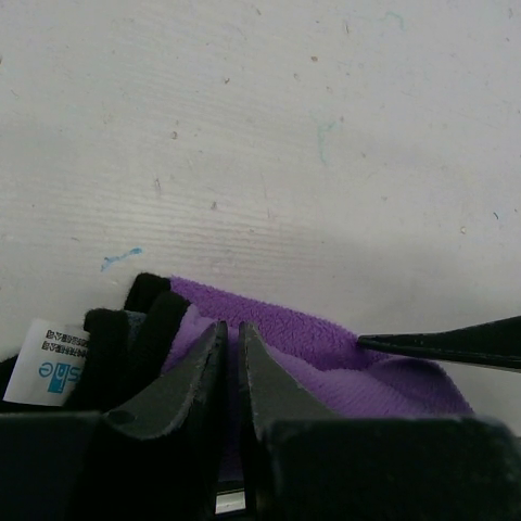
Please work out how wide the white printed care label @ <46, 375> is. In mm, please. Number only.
17

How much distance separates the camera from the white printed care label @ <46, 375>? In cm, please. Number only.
11.7

